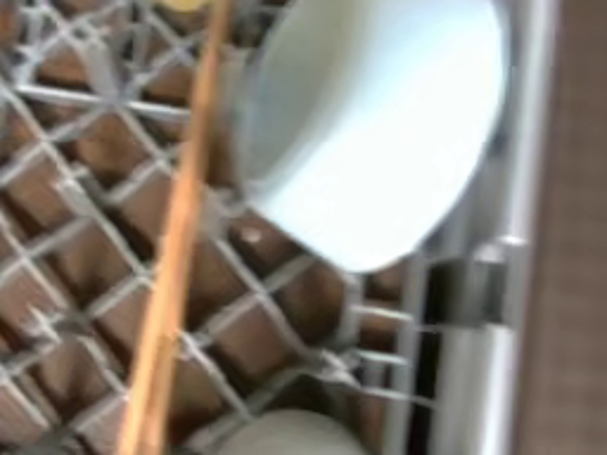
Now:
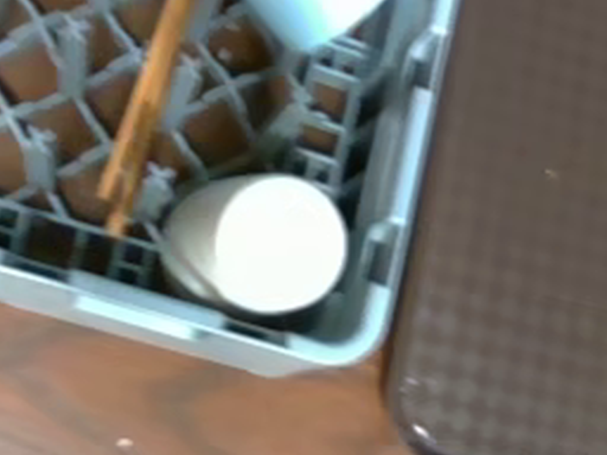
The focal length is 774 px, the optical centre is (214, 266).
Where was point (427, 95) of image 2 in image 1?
[504, 330]
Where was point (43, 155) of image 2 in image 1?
[49, 416]
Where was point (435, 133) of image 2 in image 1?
[526, 292]
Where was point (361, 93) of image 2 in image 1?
[428, 262]
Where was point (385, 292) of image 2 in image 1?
out of view
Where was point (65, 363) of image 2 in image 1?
out of view
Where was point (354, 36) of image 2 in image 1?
hidden
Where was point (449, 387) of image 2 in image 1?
out of view
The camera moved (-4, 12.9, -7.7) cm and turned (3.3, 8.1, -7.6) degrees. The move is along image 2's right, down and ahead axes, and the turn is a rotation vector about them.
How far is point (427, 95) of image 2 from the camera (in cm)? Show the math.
Match in image 1: (504, 330)
Lens distortion: small
With the camera's turn undone = (504, 330) rotated by (-3.3, -8.1, 7.6) degrees = (373, 401)
Disparity in y = 401 - 95 = 306 px
Pixels from centre = 401 - 266 = 135 px
Depth = (focal length · move down - pixels from centre · move ahead) / disparity = (774 · 12.9 - 135 · (-7.7)) / 306 = (9984.6 - (-1039.5)) / 306 = 11024.1 / 306 = 36.0 cm
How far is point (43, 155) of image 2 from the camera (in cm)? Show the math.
Match in image 1: (49, 416)
Lens distortion: small
With the camera's turn undone = (49, 416) rotated by (-3.3, -8.1, 7.6) degrees = (-95, 438)
Disparity in y = 438 - 155 = 283 px
Pixels from centre = 438 - 266 = 172 px
Depth = (focal length · move down - pixels from centre · move ahead) / disparity = (774 · 12.9 - 172 · (-7.7)) / 283 = (9984.6 - (-1324.4)) / 283 = 11309 / 283 = 40.0 cm
